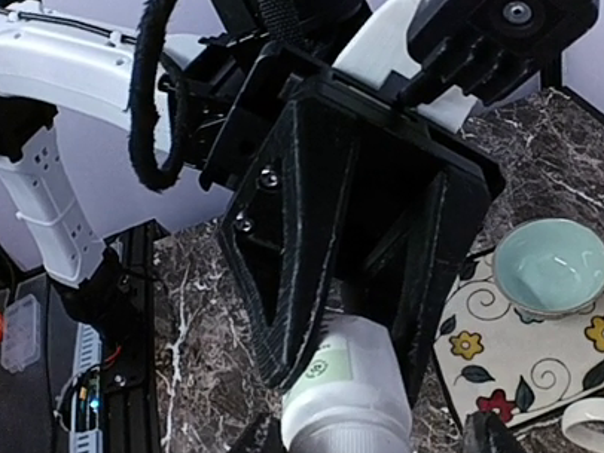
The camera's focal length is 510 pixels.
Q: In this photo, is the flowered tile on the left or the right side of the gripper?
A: right
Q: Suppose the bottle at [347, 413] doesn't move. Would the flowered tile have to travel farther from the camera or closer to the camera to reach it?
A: closer
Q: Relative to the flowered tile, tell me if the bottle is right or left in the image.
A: left
